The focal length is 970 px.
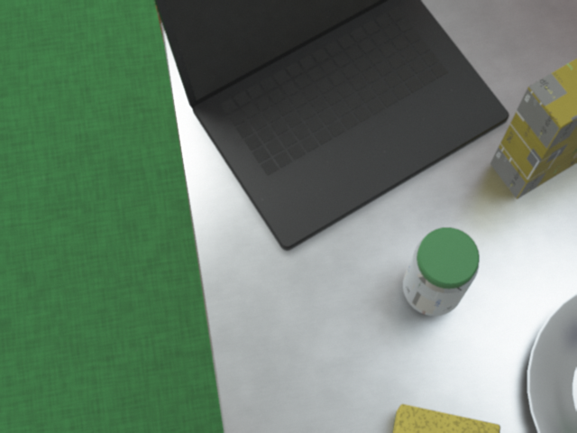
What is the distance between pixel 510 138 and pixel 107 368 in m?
1.054

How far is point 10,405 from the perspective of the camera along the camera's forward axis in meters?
1.842

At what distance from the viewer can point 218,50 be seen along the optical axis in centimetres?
113.6

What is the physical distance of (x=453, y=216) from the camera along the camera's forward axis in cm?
114.9

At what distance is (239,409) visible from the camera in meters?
1.069

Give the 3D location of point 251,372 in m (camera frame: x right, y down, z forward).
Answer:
(-0.042, 0.174, 1.084)

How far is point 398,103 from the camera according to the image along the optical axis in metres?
1.188

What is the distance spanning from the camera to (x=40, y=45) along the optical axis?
211.5cm

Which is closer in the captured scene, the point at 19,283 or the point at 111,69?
the point at 19,283

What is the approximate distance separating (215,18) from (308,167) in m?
0.206

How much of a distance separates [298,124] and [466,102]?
208 mm

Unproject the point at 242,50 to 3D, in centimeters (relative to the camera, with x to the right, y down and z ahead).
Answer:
(-5.4, -19.9, 115.8)

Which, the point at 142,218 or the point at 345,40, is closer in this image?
the point at 345,40

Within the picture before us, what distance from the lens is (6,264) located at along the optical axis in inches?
76.38

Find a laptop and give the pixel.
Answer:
(325,99)

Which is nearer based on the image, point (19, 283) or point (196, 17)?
point (196, 17)

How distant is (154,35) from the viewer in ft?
6.971

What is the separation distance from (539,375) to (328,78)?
17.12 inches
